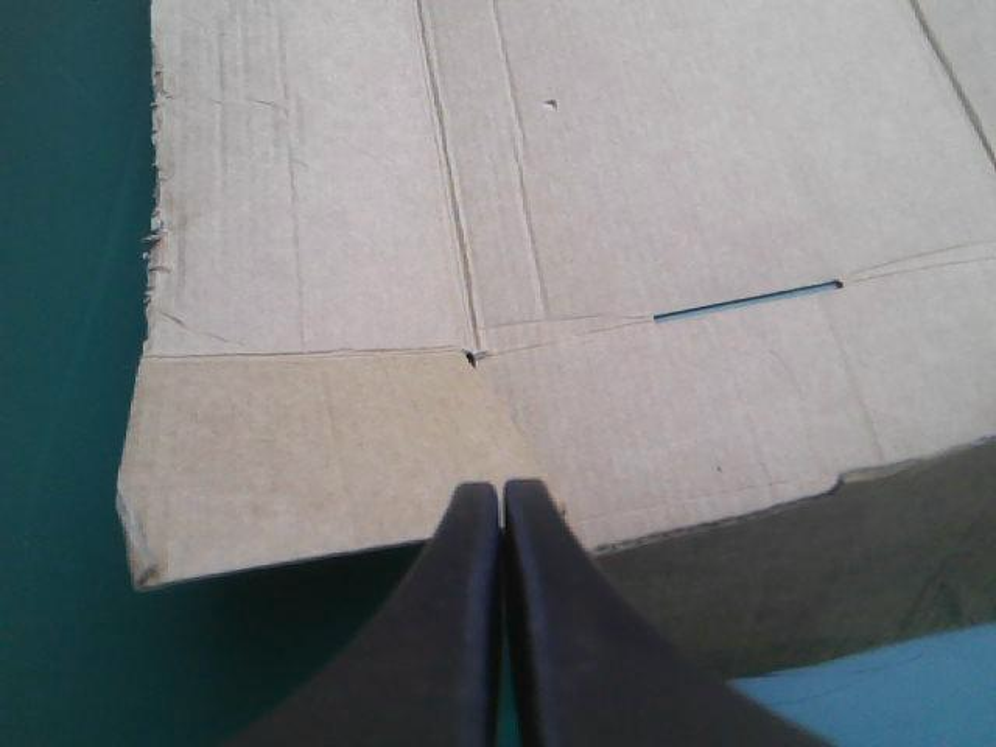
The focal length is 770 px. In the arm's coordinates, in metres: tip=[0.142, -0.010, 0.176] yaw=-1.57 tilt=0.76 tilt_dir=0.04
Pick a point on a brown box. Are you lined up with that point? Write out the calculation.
Brown box: at (655, 173)
Where the gripper would land if it went straight down: (517, 593)
Offset right in the image ≈ 0.054 m
Offset up in the image ≈ 0.137 m
Image right, in the arm's axes = (cos(yaw), sin(yaw)) = (cos(-1.57), sin(-1.57)) = (0.001, -1.000)
Image up, in the arm's axes = (-sin(yaw), cos(yaw)) = (1.000, 0.001)
Move = offset right × image right + offset up × image up = 0.054 × (0.001, -1.000) + 0.137 × (1.000, 0.001) = (0.137, -0.054) m
New position = tip + move = (0.142, -0.010) + (0.137, -0.054) = (0.279, -0.064) m
Length of the move = √(0.137² + (-0.054)²) = 0.147 m
Lined up (within 0.02 m)? 0.147 ≥ 0.02, so no
